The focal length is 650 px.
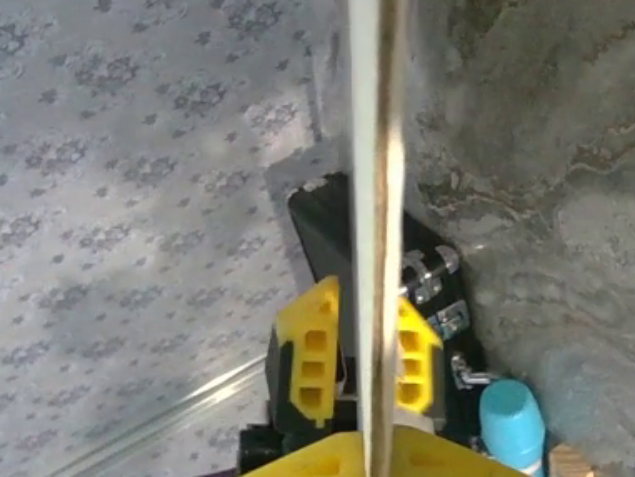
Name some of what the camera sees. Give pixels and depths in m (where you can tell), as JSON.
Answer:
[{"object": "sheet", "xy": [374, 152]}, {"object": "blue cylinder", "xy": [512, 421], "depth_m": 0.441}]

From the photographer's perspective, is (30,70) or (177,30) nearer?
(30,70)

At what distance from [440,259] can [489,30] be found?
0.188 metres

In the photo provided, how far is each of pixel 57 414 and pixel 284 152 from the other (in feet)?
1.450

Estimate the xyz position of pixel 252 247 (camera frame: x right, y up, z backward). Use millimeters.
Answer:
(-76, -10, -781)

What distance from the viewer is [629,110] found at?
0.253 m

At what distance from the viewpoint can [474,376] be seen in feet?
1.620

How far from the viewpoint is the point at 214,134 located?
2.043 feet

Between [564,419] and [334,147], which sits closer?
[564,419]

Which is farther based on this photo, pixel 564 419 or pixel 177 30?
pixel 177 30

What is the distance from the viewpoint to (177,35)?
0.528 meters

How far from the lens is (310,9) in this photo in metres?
0.514

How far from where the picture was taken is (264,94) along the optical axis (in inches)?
24.30

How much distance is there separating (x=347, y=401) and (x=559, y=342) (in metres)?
0.141

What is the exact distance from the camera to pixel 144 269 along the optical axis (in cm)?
71.5

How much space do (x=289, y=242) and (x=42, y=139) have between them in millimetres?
339

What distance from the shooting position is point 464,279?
1.588 feet

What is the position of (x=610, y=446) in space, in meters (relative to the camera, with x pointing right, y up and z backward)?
(0.184, -0.130, -0.397)
